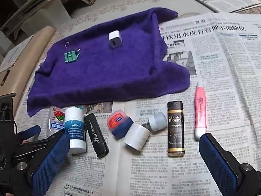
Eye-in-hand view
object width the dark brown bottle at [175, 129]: 23 millimeters
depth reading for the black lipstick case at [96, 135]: 229 millimeters
